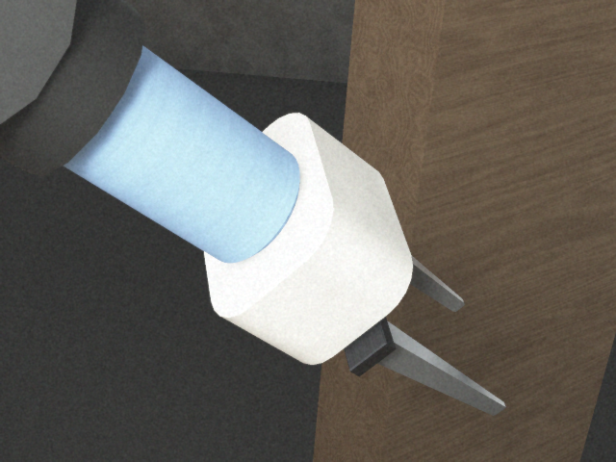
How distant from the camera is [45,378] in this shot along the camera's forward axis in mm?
1939

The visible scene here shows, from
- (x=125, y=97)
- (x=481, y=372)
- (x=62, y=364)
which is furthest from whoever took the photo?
(x=62, y=364)

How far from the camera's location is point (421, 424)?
134.2 cm

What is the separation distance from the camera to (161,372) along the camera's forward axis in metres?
1.97

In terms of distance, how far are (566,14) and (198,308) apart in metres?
1.22

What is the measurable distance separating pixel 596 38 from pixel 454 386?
85.8cm

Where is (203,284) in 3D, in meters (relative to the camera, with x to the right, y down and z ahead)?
(-0.225, 0.115, 2.231)

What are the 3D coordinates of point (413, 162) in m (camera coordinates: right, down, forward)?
(0.113, -0.074, 1.114)

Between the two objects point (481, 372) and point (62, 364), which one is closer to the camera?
point (481, 372)

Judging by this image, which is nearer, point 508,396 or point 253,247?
point 253,247

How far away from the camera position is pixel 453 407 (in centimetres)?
136.7

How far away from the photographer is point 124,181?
0.32 m

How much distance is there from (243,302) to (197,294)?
186.6 centimetres

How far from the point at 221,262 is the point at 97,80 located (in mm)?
97

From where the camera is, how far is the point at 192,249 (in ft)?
7.69

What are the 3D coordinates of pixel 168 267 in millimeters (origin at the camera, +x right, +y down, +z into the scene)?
(-306, 79, 2278)

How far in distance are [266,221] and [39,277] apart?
1.95 m

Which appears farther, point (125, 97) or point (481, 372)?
point (481, 372)

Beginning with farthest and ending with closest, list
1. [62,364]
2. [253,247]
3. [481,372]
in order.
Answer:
[62,364], [481,372], [253,247]

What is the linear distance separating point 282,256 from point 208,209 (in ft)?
0.10

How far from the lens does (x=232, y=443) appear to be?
182.6 centimetres

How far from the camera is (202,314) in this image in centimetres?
214.0

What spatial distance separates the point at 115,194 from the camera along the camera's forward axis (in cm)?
33.4
